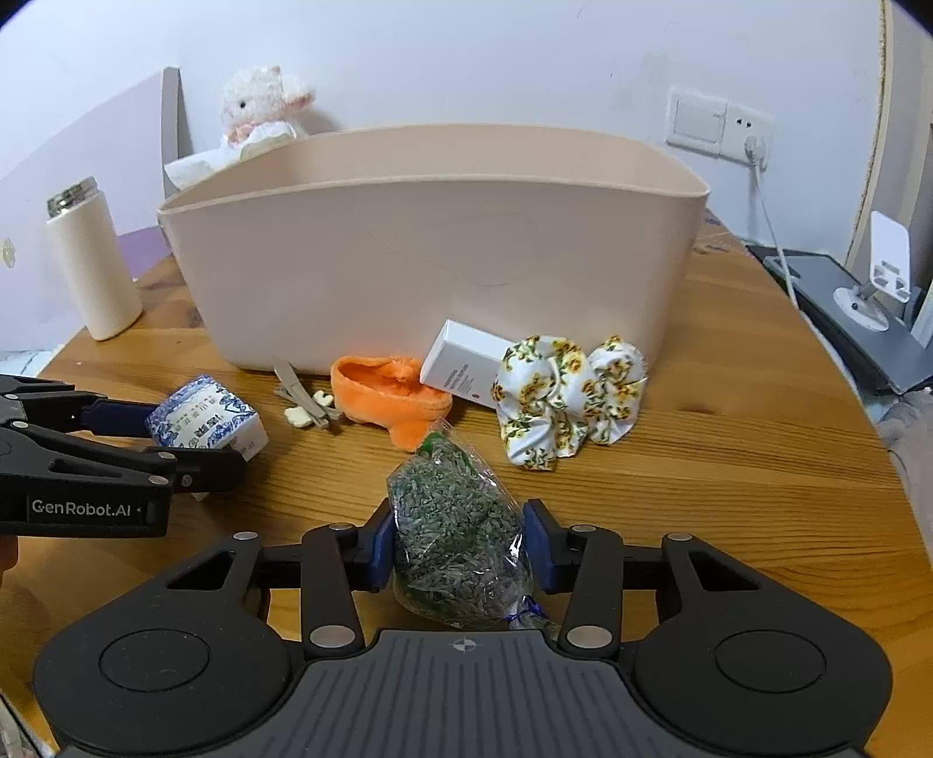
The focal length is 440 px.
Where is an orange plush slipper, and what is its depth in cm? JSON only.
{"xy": [377, 390], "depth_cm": 19.9}
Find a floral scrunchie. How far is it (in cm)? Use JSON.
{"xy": [555, 396], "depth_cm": 17.3}
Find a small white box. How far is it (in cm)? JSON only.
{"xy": [461, 364], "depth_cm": 19.1}
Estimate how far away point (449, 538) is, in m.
0.119
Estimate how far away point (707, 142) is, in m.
0.466
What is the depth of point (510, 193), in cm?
14.8
